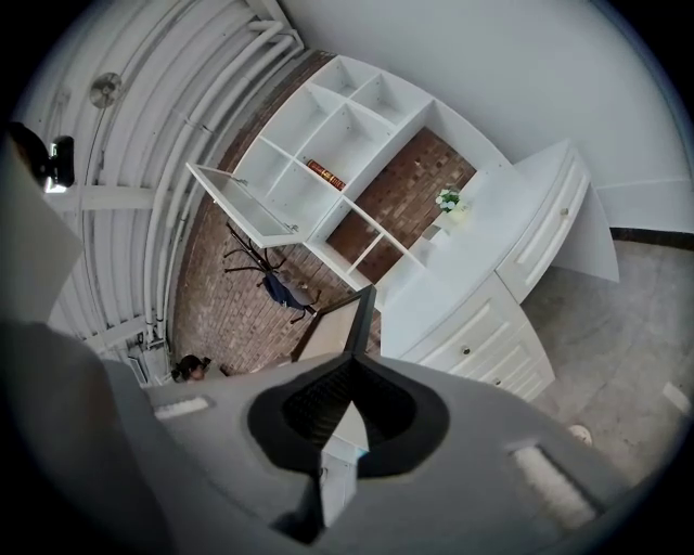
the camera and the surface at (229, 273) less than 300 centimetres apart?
yep
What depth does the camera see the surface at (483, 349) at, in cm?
It's about 39.1 centimetres away.
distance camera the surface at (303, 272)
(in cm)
Approximately 119.9 centimetres.
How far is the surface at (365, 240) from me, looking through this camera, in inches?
Roughly 42.0 inches from the viewpoint.
